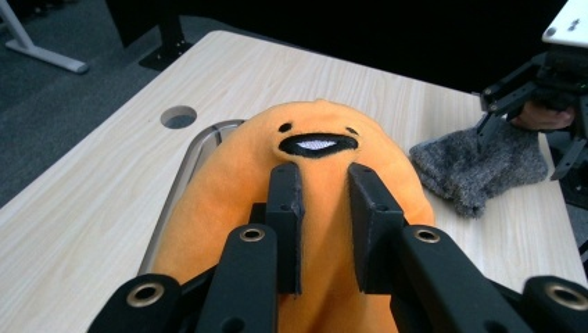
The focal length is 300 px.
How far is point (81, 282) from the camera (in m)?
0.275
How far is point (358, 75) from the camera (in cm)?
52.1
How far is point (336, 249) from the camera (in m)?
0.093
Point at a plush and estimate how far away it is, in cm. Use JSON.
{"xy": [316, 135], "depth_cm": 11.1}
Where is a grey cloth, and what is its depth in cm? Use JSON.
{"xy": [468, 174], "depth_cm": 32.9}
